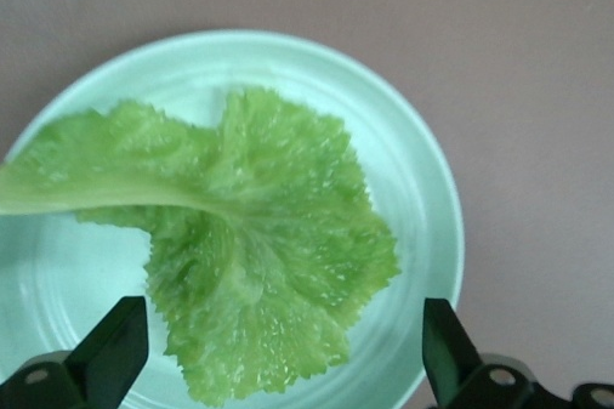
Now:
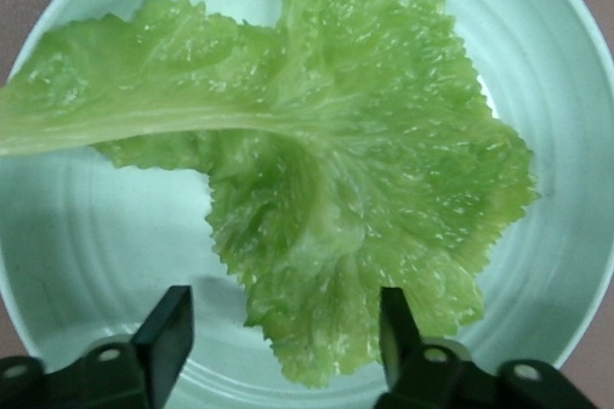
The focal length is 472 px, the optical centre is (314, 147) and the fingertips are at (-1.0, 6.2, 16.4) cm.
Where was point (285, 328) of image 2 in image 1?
[195, 358]
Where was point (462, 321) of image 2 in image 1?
[331, 362]
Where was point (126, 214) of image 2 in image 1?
[80, 258]
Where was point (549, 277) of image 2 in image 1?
[404, 332]
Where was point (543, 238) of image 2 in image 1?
[403, 303]
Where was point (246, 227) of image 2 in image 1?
[175, 276]
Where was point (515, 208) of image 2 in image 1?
[382, 279]
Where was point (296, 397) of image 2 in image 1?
out of view
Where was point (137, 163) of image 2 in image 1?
[96, 220]
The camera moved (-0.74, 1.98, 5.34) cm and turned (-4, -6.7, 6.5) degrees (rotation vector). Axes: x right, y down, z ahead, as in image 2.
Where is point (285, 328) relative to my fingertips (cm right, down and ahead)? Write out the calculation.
In image 1: (195, 358)
Lens distortion: small
With the camera's turn undone = (195, 358) rotated by (4, 6.7, -6.5) degrees = (276, 324)
Disparity in x = 276 - 285 = -9 px, too small to triangulate
Depth ≈ 14.1 cm
Right of the camera = (x - centre x) * depth / focal length = (285 - 314) * 14.1 / 472 = -0.9 cm
Down from the camera = (y - centre y) * depth / focal length = (328 - 147) * 14.1 / 472 = 5.4 cm
Offset = (right, down, depth) - fingertips = (-0.9, 5.4, 14.1) - (-1.0, 6.2, 16.4) = (0.1, -0.8, -2.3) cm
Between the fingers? yes
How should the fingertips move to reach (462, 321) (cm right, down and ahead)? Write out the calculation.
In image 1: (331, 362)
Lens distortion: small
With the camera's turn undone = (331, 362) rotated by (4, 6.7, -6.5) degrees = (408, 320)
Disparity in x = 408 - 462 = -54 px
Pixels from centre = 408 - 314 = 94 px
Depth = (focal length * move right - pixels from centre * move ahead) / disparity = (472 * (-0.74) - 94 * 5.34) / (-54) = (-349.28 - 501.96) / (-54) = -851.24 / (-54) = 15.8 cm
Right of the camera = (x - centre x) * depth / focal length = (462 - 314) * 15.8 / 472 = 5.0 cm
Down from the camera = (y - centre y) * depth / focal length = (321 - 147) * 15.8 / 472 = 5.8 cm
Offset = (right, down, depth) - fingertips = (5.0, 5.8, 15.8) - (-1.0, 6.2, 16.4) = (6.0, -0.4, -0.6) cm
Between the fingers? no
